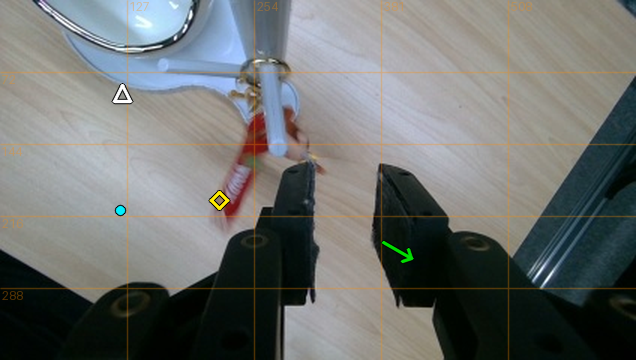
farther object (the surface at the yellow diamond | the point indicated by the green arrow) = The surface at the yellow diamond
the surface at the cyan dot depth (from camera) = 31.9 centimetres
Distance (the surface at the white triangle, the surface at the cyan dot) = 11.4 centimetres
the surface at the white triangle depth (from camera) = 31.3 centimetres
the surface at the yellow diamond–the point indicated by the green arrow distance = 28.0 centimetres
